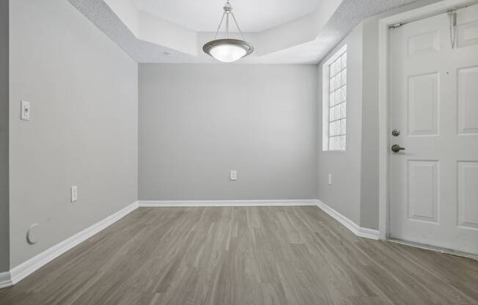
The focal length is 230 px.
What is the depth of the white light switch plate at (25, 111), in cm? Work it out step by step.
Edges: (25, 100), (25, 120)
Actual span ≈ 13.4 cm
Span in the image = 120 - 100 = 20 px
Distance from the camera = focal length * actual span / span in the image = 230 * 13.4 / 20 = 154.1 cm
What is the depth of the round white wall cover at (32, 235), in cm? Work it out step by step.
Edges: (34, 223), (31, 245)
Actual span ≈ 15.4 cm
Span in the image = sqrt((34 - 31)^2 + (245 - 223)^2) = 22 px
Distance from the camera = focal length * actual span / span in the image = 230 * 15.4 / 22 = 161.0 cm
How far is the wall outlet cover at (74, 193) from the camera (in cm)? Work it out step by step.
Edges: (74, 185), (74, 202)
Actual span ≈ 15.1 cm
Span in the image = 202 - 185 = 17 px
Distance from the camera = focal length * actual span / span in the image = 230 * 15.1 / 17 = 204.3 cm
